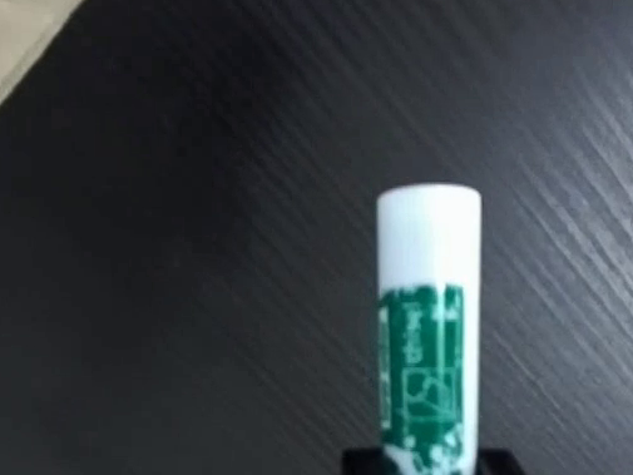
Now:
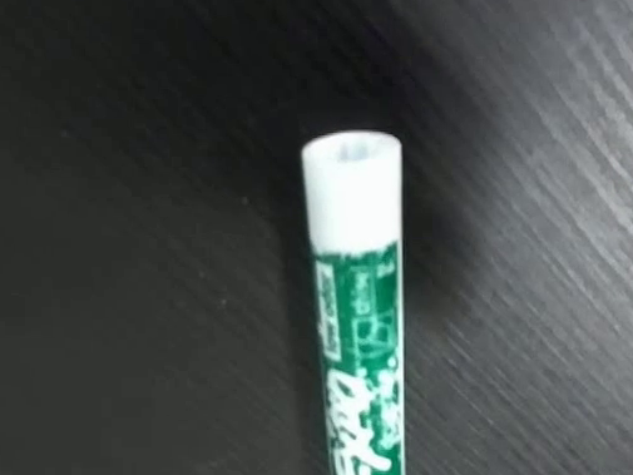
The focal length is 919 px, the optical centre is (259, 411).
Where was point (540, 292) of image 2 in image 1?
[623, 373]
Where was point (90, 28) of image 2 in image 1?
[289, 166]
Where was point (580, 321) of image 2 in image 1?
out of view
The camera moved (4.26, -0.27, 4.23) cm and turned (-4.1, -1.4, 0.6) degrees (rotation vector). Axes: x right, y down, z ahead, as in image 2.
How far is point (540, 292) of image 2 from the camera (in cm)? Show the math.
Same point in image 1: (623, 373)
Lens distortion: small
Without the rotation = (623, 373) rotated by (4.1, 1.4, -0.6) degrees = (651, 302)
Parallax in x = 651 - 540 = 111 px
Pixels from centre = 651 - 259 = 392 px
Depth = (focal length * move right - pixels from centre * move ahead) / parallax = (919 * 4.26 - 392 * 4.23) / 111 = (3914.94 - 1658.16) / 111 = 2256.78 / 111 = 20.3 cm
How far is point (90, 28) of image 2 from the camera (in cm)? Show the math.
Same point in image 1: (289, 166)
Lens distortion: small
Without the rotation = (289, 166) rotated by (4.1, 1.4, -0.6) degrees = (309, 93)
Parallax in x = 309 - 90 = 219 px
Pixels from centre = 309 - 259 = 50 px
Depth = (focal length * move right - pixels from centre * move ahead) / parallax = (919 * 4.26 - 50 * 4.23) / 219 = (3914.94 - 211.5) / 219 = 3703.44 / 219 = 16.9 cm
